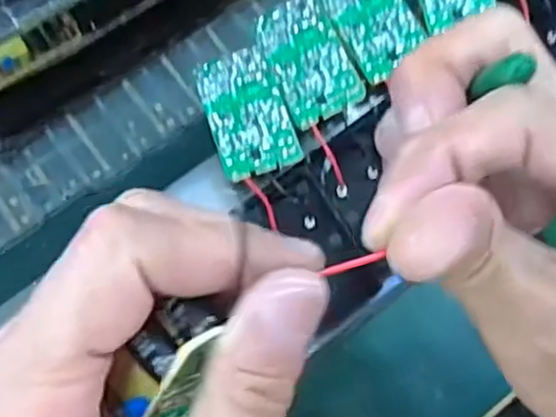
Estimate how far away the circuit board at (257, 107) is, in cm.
33.3
